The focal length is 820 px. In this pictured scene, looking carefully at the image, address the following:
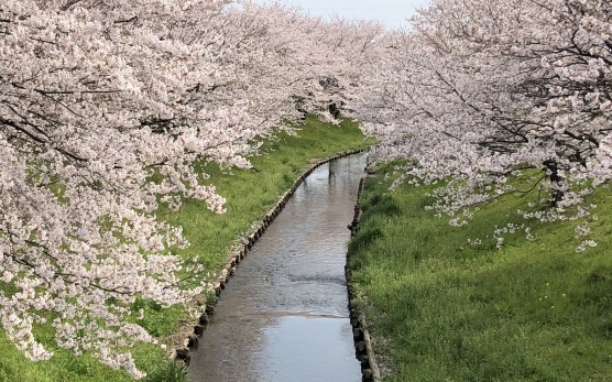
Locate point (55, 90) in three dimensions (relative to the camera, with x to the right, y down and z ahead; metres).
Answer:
(-3.47, -1.38, 11.43)

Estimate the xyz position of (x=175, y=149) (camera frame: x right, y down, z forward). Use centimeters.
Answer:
(-198, -62, 1249)

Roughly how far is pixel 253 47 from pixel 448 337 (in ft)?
121

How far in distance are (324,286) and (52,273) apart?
16046 millimetres

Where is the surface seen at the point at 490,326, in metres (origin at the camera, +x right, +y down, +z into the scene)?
(4.15, 3.06, 18.55)

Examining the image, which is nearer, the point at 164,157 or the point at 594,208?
the point at 164,157

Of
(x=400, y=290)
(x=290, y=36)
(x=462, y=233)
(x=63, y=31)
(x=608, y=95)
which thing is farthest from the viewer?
(x=290, y=36)

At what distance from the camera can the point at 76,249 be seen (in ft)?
40.5

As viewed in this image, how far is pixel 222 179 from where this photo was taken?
41143mm

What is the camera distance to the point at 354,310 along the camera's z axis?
914 inches

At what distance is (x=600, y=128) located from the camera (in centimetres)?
1658

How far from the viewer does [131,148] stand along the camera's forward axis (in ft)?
39.8

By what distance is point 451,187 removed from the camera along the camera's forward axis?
2222cm

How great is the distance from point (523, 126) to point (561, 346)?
579 centimetres

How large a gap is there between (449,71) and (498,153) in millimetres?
5648

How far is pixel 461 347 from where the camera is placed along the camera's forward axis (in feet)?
59.3

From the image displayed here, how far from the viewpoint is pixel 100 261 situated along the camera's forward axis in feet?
48.9

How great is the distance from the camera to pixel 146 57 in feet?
40.4

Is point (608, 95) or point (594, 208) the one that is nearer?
point (608, 95)

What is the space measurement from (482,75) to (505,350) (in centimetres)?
797

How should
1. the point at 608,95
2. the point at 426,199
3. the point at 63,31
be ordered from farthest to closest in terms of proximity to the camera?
the point at 426,199, the point at 608,95, the point at 63,31

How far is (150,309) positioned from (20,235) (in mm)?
10238

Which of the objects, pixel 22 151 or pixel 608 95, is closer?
pixel 22 151
